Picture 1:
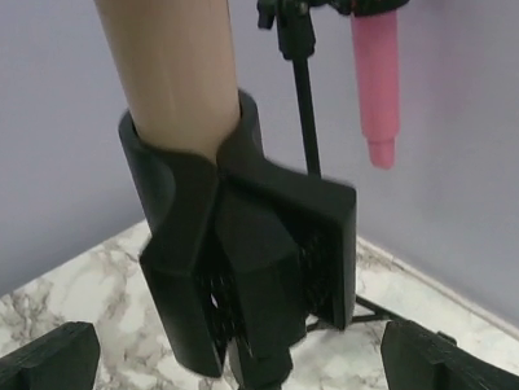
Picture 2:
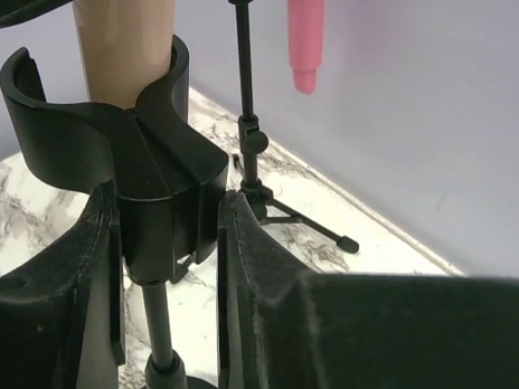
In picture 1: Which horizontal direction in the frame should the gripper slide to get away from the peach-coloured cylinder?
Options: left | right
right
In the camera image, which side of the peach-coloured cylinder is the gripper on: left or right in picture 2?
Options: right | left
right
